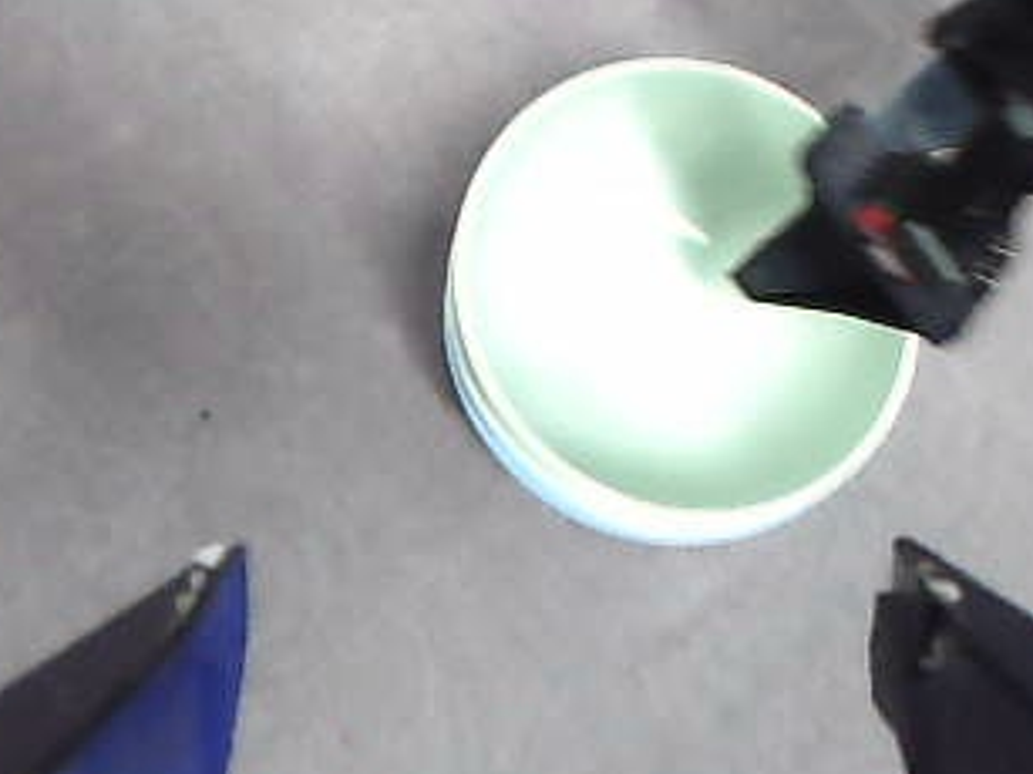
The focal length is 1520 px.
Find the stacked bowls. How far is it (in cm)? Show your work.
Position in the image: (630, 318)
Endpoints: (562, 81), (758, 532)
Size in the image = √((758 - 562)² + (532 - 81)²) = 492 px
Real size ≈ 15.4 cm
Distance = focal length · real size / size in the image = 1520 · 15.4 / 492 = 47.6 cm
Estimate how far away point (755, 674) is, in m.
0.479
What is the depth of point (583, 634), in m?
0.477
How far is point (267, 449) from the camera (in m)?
0.486
